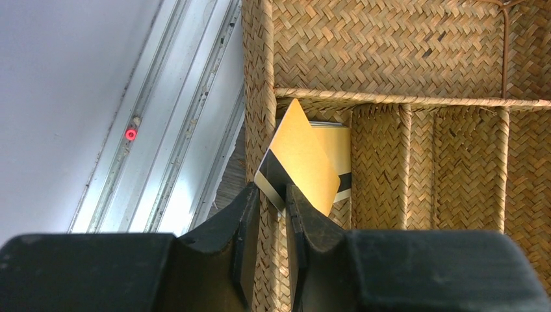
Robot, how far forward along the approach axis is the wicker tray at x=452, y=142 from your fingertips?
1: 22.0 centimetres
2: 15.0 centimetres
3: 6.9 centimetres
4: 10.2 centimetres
3
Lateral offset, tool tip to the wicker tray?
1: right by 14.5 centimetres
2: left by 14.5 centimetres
1
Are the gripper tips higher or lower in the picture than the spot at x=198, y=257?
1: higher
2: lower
1
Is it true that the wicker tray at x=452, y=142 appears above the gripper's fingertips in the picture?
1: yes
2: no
1
